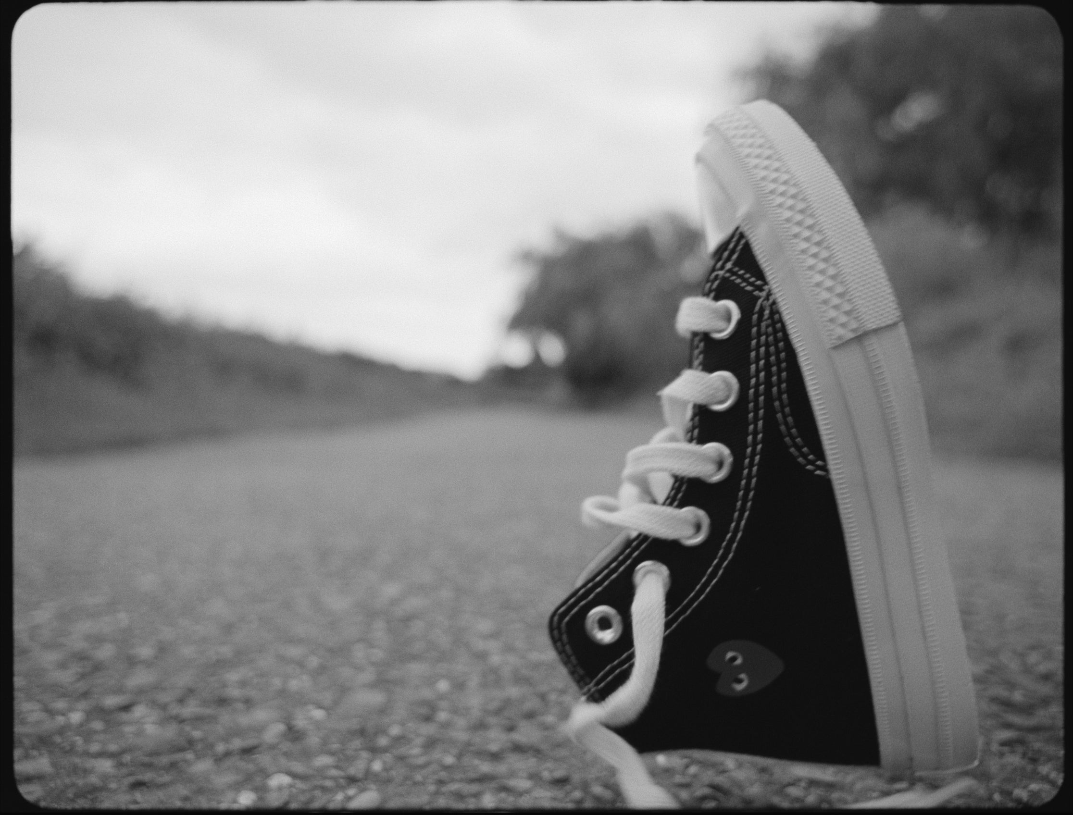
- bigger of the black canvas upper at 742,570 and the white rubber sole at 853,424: the white rubber sole
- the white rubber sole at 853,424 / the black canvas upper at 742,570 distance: 76 millimetres
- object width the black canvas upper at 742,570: 107 millimetres
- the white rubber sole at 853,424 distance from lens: 390 millimetres
